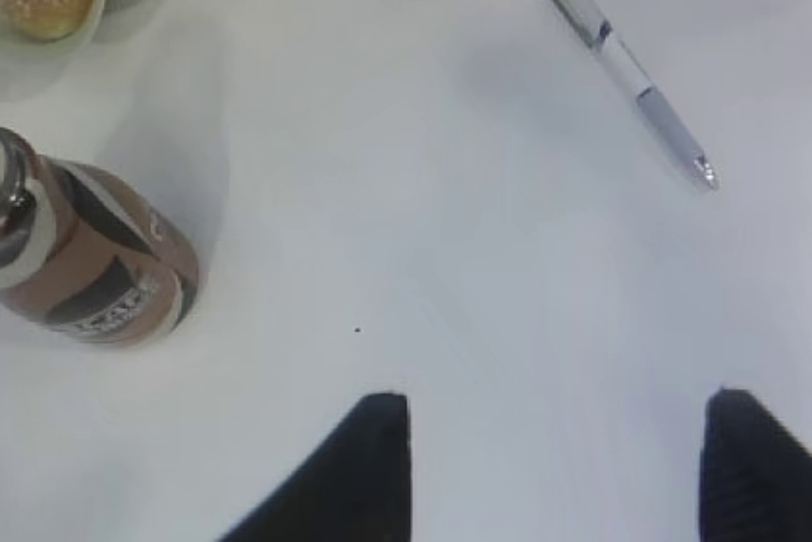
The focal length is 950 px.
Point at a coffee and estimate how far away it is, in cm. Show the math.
Location: (76, 272)
Endpoints: (9, 310), (75, 162)
Span in the image = sqrt((75 - 9)^2 + (310 - 162)^2) = 162 px
Physical span: about 5.4 cm
Depth = focal length * physical span / span in the image = 950 * 5.4 / 162 = 31.7 cm
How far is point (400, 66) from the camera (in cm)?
44.4
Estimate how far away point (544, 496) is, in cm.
39.0
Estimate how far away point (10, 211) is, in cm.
27.4
